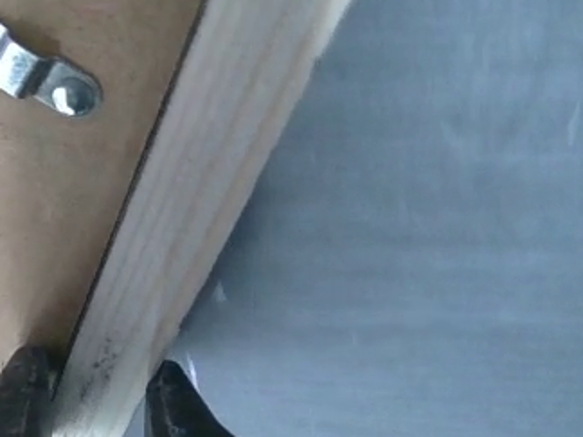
the spot at pixel <24, 394> depth from viewpoint: 11.1 centimeters
nearer to lens (the spot at pixel <474, 317> / the silver turn clip at <26, 63>): the silver turn clip at <26, 63>
the spot at pixel <439, 288> distance from lens: 14.4 centimeters
